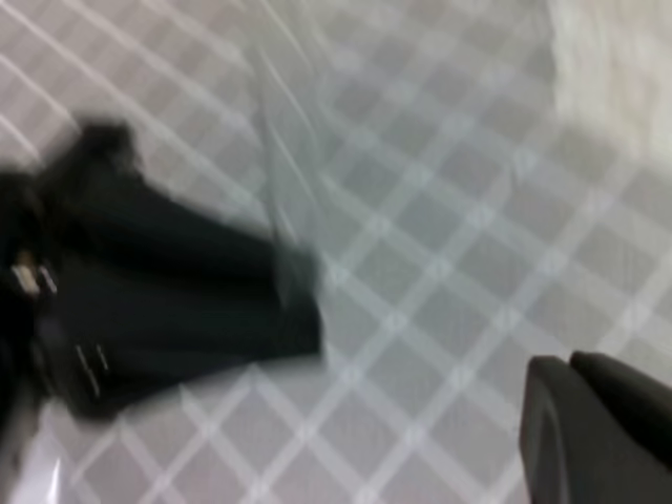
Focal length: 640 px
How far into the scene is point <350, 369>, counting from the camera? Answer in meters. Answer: 0.361 metres
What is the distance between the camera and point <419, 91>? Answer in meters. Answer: 0.418 metres
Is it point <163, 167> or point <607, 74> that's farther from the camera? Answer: Point <163, 167>
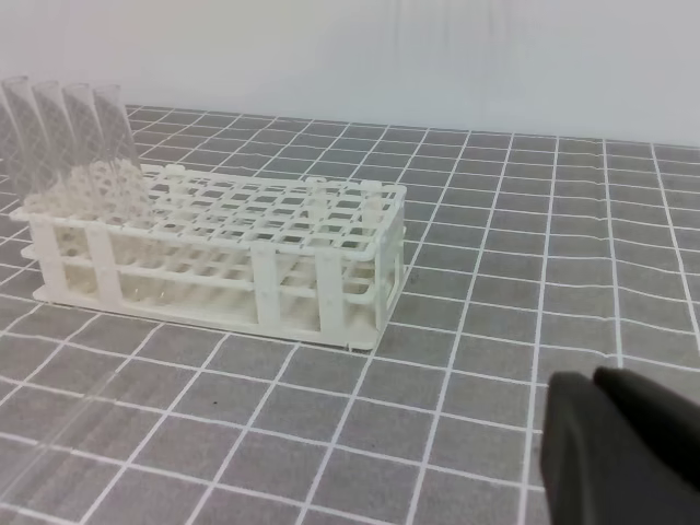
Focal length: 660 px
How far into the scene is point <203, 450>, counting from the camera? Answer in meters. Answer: 0.341 metres
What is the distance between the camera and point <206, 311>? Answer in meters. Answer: 0.439 metres
